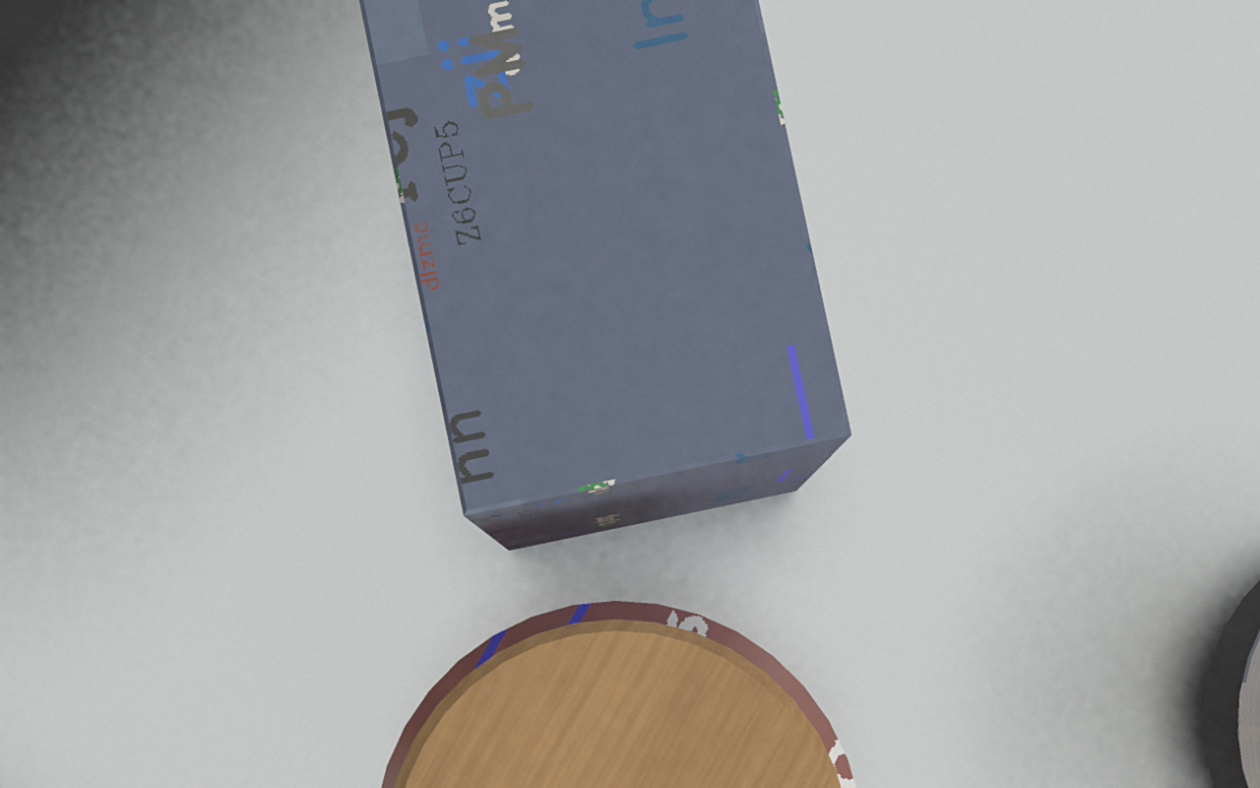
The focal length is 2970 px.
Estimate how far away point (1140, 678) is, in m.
0.660
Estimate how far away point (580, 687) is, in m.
0.513
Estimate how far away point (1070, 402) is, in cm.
66.6
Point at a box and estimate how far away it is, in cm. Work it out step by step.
Location: (606, 257)
Edge pixels: (415, 279), (801, 201)
Apparent size = √((801 − 415)² + (279 − 201)²) = 394 px
True size ≈ 6.5 cm
Depth = focal length × true size ÷ apparent size = 2970 × 6.5 ÷ 394 = 49.0 cm
